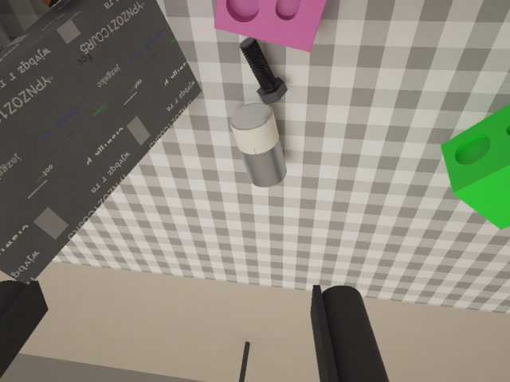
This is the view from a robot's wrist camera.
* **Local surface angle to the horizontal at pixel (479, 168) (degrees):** 90
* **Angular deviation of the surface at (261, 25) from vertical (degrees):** 90
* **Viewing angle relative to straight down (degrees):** 50
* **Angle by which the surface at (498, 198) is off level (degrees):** 0
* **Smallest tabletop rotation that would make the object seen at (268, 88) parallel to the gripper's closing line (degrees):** 64
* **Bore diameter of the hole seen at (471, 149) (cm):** 2.5
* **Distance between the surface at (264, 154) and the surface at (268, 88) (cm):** 4.9
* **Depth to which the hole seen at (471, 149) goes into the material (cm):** 0.5
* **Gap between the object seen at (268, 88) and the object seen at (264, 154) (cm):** 0.8
